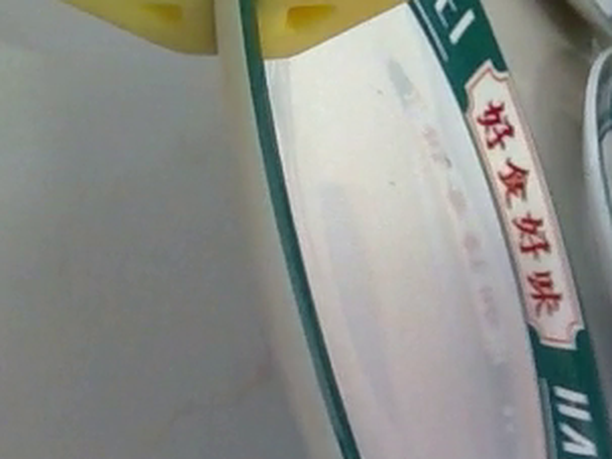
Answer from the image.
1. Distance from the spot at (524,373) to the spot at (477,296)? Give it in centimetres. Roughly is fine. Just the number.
2
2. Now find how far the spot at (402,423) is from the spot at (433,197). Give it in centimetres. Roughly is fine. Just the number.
6
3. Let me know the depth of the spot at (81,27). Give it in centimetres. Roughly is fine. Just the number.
13
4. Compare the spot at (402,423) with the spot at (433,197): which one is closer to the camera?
spot at (402,423)
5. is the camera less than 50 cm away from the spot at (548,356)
yes
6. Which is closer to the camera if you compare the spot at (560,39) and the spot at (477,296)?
spot at (477,296)
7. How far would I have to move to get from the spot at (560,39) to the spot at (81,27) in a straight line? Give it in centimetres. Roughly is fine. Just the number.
24
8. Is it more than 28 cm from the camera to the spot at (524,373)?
no
